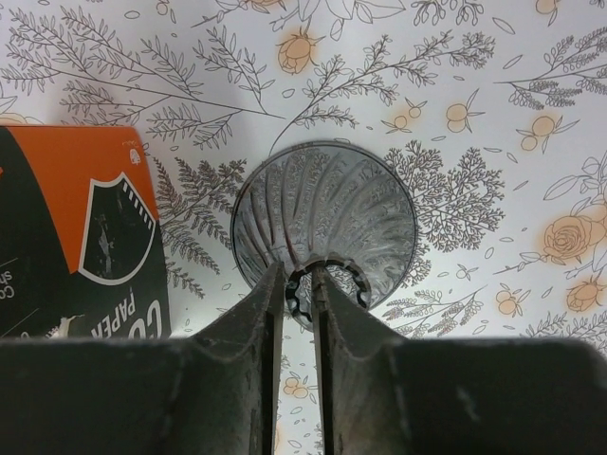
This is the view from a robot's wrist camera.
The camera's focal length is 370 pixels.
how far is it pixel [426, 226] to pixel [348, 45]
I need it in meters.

0.11 m.

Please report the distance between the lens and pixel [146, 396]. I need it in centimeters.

3 cm.

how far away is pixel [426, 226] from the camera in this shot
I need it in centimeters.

22 cm.

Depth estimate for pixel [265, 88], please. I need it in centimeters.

20 cm.

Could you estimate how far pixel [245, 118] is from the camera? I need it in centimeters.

21 cm.

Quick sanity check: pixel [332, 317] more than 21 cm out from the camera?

No.

